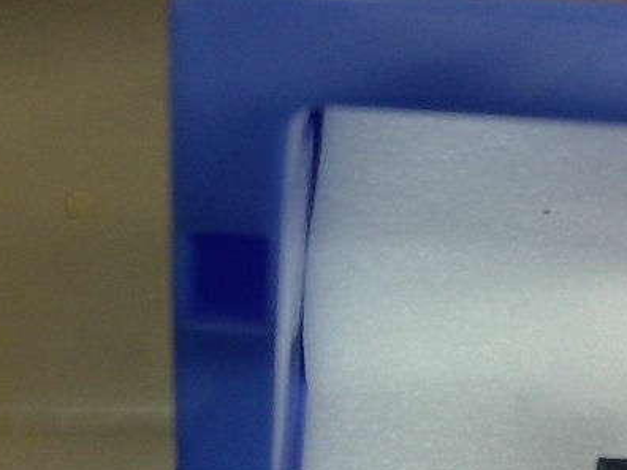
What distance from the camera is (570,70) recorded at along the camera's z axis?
0.225 feet

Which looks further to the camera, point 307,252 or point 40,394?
point 40,394

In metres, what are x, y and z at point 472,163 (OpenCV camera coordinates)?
(0.041, -0.018, 0.188)

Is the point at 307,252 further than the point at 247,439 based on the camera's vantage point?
Yes

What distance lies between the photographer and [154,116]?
0.681ft

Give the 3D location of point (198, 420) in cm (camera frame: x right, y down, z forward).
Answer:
(-1.3, 2.1, 8.5)

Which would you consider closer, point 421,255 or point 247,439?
point 247,439

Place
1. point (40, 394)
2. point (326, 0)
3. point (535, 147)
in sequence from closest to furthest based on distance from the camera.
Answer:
1. point (326, 0)
2. point (535, 147)
3. point (40, 394)

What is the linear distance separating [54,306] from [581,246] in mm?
156

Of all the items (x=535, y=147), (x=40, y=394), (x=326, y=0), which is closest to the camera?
(x=326, y=0)

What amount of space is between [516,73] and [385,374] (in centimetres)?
14.8

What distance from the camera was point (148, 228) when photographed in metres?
0.218

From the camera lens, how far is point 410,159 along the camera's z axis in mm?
187

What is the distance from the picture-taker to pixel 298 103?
7.1cm

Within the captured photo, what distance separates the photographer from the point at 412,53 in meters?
0.069

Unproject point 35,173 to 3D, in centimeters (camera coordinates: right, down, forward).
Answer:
(-8.0, -1.8, 21.4)

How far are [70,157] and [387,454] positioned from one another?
0.415 ft

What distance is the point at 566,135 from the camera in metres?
0.185

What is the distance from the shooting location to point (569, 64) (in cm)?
6.8

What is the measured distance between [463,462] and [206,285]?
0.527ft

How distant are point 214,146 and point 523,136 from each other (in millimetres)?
130

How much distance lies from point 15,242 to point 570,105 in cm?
18.9

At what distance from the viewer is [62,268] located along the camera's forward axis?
0.732ft
